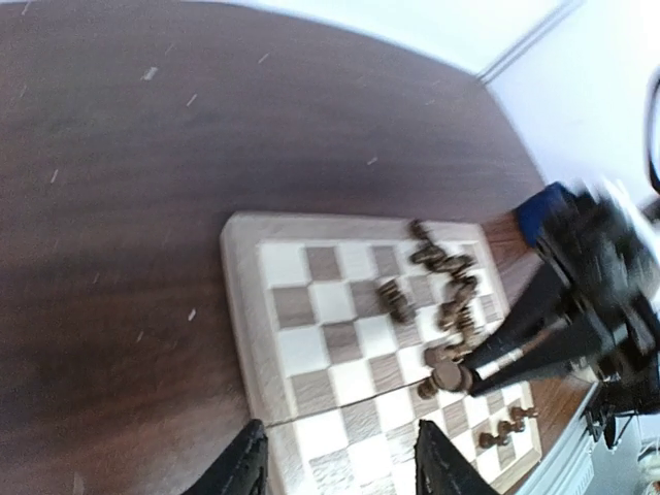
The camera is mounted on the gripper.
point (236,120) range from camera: 0.300m
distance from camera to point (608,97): 0.543m
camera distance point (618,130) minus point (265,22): 0.154m
